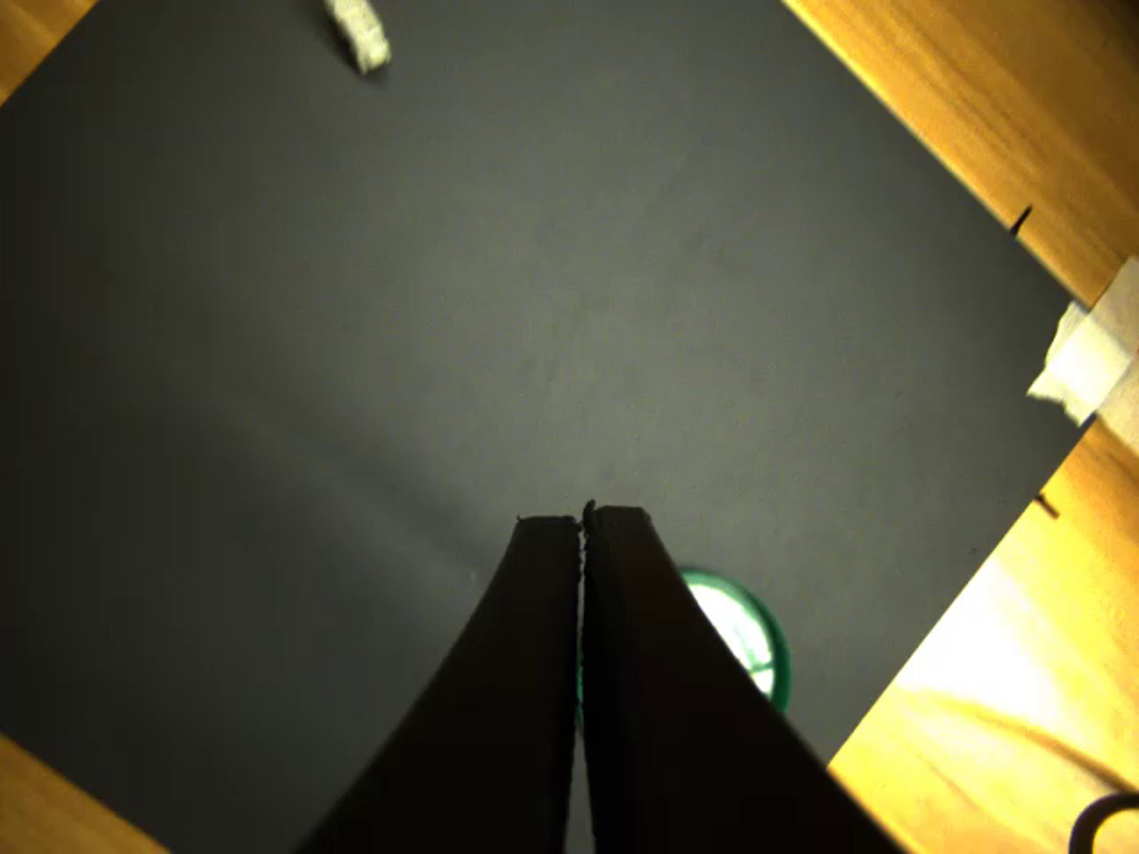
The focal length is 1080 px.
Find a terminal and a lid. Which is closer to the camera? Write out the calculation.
Terminal: at (362, 31), depth ≈ 31.4 cm
Lid: at (748, 630), depth ≈ 35.8 cm
Comparison: 31.4 < 35.8
Closer: terminal
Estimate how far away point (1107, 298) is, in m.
0.375
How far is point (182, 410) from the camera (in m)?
0.324
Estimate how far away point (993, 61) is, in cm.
37.1
